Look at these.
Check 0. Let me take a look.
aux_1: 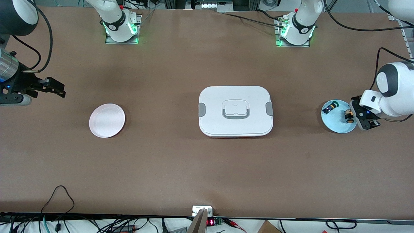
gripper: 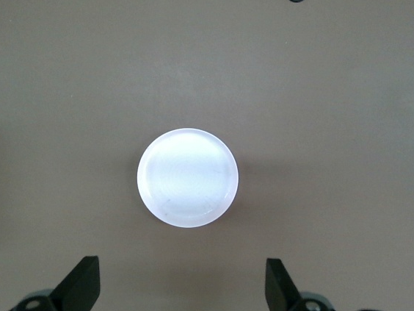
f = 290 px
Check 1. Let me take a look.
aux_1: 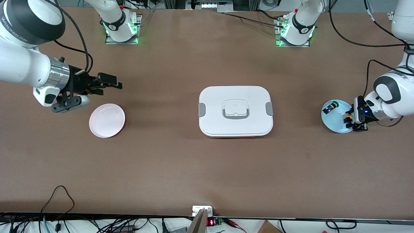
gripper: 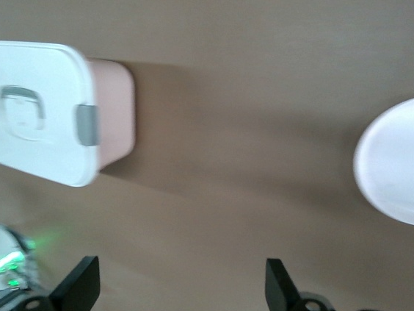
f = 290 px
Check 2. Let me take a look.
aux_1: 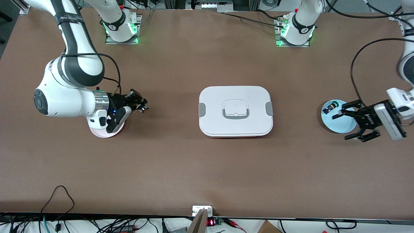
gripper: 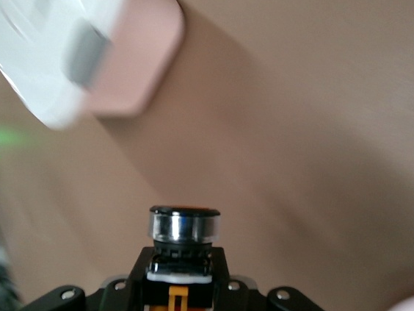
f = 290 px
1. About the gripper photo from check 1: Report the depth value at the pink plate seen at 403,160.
40.5 cm.
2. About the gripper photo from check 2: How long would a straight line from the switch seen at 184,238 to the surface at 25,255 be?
76.3 cm.
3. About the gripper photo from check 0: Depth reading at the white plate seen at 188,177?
53.2 cm.
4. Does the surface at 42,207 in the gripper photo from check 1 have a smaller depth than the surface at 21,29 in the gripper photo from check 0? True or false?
False.
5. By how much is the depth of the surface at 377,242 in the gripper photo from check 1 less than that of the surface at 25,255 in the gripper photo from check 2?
25.8 cm.
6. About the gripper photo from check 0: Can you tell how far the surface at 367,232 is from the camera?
56.2 cm.
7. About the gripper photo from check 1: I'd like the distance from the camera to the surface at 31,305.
10.2 cm.
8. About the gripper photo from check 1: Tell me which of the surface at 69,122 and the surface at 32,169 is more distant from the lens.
The surface at 32,169.
